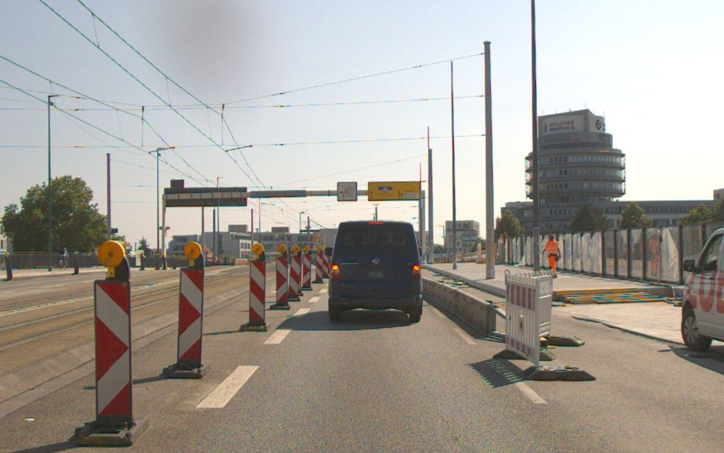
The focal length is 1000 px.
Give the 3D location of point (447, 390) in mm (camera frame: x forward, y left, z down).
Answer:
(10631, -917, 1667)

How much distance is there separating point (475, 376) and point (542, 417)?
2.76 meters

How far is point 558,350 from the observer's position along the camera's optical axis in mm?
14746

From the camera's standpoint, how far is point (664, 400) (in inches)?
393

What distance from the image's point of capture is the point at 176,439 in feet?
25.8

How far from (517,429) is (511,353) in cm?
535

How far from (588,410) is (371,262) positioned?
9.99 m

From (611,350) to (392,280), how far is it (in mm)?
5346

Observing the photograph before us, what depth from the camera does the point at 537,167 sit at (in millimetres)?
31485

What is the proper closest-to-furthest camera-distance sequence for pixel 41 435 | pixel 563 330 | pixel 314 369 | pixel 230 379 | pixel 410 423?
pixel 41 435
pixel 410 423
pixel 230 379
pixel 314 369
pixel 563 330

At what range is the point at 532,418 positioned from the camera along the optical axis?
8.79 m

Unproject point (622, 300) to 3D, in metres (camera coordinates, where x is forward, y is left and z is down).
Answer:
(27.80, -7.33, 1.97)

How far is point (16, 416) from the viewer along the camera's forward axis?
28.8 feet

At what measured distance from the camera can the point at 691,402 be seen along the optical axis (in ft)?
32.4

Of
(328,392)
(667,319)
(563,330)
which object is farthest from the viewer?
(667,319)

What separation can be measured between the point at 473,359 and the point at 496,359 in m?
0.32

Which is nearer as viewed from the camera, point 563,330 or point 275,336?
point 275,336

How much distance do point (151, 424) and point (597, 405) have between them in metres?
4.28

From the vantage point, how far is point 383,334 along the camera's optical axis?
1731 cm

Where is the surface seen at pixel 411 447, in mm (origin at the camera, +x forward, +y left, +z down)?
(7534, -378, 1594)

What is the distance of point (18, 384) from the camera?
1022 centimetres

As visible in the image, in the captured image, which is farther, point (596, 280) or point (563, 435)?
point (596, 280)

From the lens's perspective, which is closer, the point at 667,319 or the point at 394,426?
the point at 394,426
